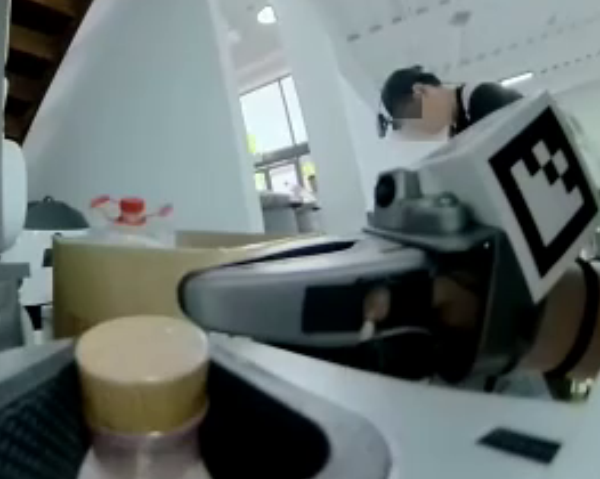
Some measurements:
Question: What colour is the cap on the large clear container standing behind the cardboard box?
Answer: Red

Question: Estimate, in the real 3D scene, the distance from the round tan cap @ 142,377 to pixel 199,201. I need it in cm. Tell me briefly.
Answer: It's about 120.1 cm.

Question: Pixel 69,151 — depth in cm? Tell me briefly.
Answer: Pixel 69,151 sits about 150.7 cm away.

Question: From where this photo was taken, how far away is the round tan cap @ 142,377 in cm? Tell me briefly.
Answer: It's roughly 7.8 cm from the lens.

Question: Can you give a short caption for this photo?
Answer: Gripper device beside a tan-capped container

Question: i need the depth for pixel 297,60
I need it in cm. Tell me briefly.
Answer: Its depth is about 190.2 cm.

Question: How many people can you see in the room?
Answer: You can see one person.

